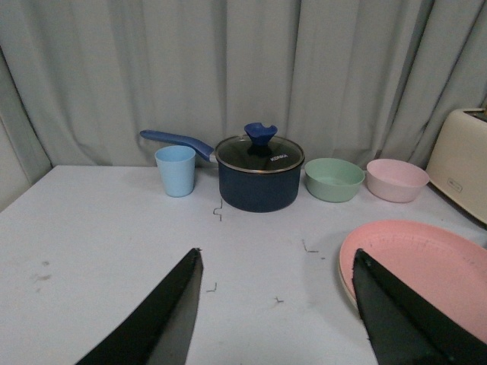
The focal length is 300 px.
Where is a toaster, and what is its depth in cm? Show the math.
Position in the image: (457, 165)
Endpoints: (456, 109), (456, 203)
Size in pixels = 203 − 109 = 94 px
Physical size ≈ 18.6 cm
Depth = focal length × physical size / size in pixels = 300 × 18.6 / 94 = 59.4 cm
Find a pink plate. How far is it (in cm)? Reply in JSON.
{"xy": [442, 265], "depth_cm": 44.1}
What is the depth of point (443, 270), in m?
0.43
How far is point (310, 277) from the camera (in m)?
0.43
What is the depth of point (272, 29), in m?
0.52
